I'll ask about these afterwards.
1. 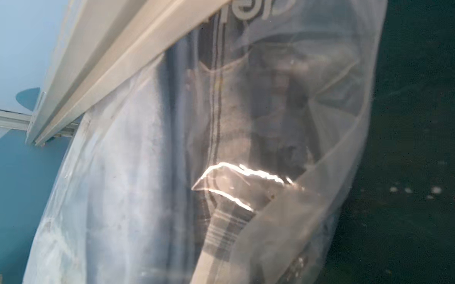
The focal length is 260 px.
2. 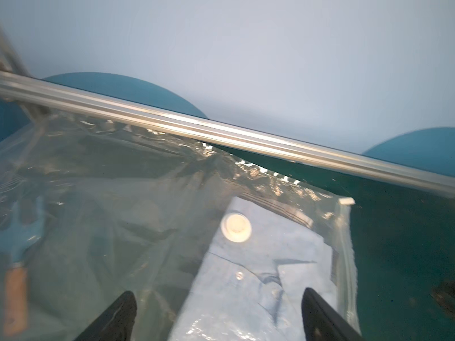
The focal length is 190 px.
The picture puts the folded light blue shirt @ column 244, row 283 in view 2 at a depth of 285 mm.
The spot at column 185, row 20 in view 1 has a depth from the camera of 83 mm.
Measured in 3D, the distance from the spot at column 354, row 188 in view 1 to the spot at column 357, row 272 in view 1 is 30 mm.
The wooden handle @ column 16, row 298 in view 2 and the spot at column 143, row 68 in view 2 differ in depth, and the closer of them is the wooden handle @ column 16, row 298 in view 2.
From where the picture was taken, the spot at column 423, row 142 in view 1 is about 86 mm away.
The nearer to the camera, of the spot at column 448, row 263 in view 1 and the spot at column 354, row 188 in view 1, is the spot at column 448, row 263 in view 1.
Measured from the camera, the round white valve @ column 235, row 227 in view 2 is 326 mm away.
